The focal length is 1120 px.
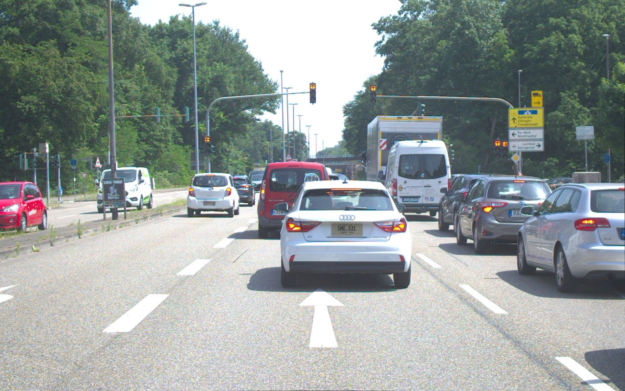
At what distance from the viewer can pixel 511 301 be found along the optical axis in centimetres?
1328

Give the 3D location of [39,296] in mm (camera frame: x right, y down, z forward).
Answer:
(-3242, 1253, 13343)

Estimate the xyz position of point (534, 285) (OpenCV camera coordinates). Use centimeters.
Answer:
(307, 129, 1532)

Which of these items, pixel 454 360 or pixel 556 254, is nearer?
pixel 454 360

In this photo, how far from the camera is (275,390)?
7.83 meters

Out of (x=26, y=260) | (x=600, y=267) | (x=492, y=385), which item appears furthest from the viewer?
(x=26, y=260)

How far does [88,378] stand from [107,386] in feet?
1.08

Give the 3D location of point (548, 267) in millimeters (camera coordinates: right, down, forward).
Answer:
(3382, 1066, 15855)

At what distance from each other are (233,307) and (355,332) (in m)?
2.33

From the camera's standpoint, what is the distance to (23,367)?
28.4ft

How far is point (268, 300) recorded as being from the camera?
1327 cm

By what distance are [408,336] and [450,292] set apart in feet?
13.4

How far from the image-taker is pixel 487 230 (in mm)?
21352

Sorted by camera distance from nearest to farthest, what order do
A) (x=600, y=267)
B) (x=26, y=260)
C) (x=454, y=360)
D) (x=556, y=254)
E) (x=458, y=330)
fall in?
(x=454, y=360)
(x=458, y=330)
(x=600, y=267)
(x=556, y=254)
(x=26, y=260)

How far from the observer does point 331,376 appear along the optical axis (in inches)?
328

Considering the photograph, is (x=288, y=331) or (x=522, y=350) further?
(x=288, y=331)

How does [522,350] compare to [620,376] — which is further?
[522,350]

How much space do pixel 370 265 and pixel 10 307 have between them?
4.45 m

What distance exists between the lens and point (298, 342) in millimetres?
9983

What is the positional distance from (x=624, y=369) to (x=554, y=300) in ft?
15.7

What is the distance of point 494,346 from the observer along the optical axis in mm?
9770

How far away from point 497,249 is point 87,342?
1237 cm

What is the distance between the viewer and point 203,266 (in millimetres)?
17692
